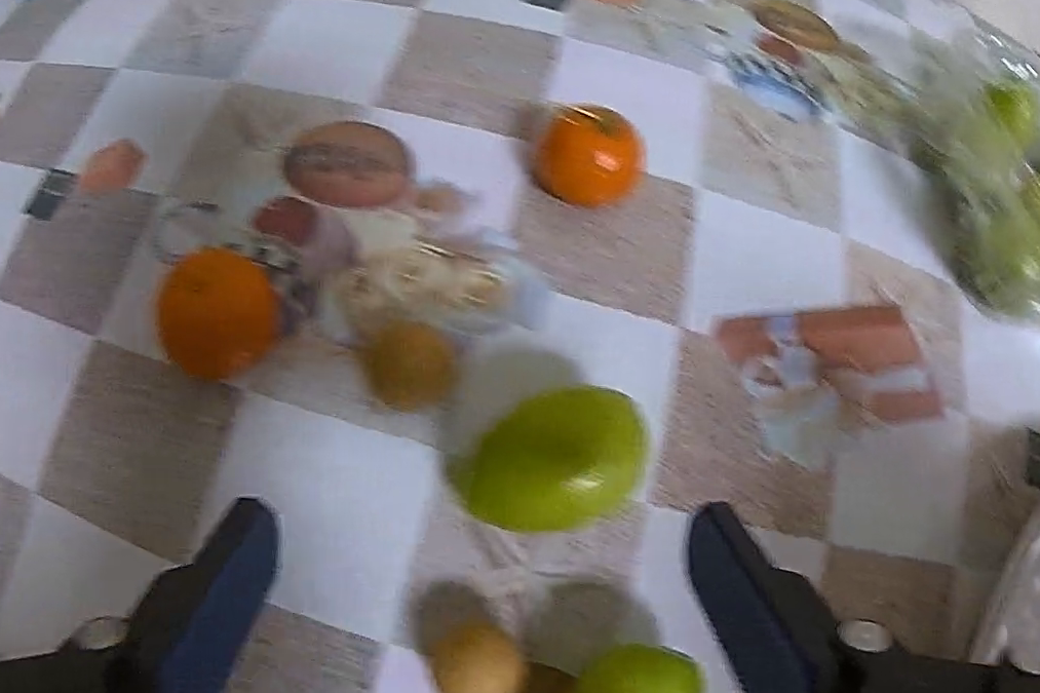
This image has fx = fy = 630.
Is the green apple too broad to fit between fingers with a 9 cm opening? nope
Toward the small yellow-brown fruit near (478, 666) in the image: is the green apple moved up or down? down
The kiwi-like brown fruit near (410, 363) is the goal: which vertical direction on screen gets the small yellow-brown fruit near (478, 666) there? up
